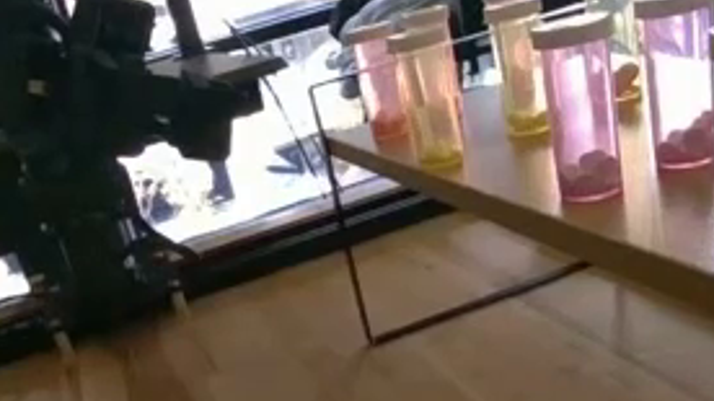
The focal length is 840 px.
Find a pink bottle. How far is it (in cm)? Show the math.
Location: (573, 42)
Edge pixels: (571, 20), (583, 201)
Size in the image = √((583 - 571)² + (201 - 20)²) = 181 px
Real size ≈ 6.3 cm
Depth = focal length · real size / size in the image = 840 · 6.3 / 181 = 29.2 cm
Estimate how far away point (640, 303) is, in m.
0.546
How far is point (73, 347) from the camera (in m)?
0.725
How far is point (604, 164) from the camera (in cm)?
29.7
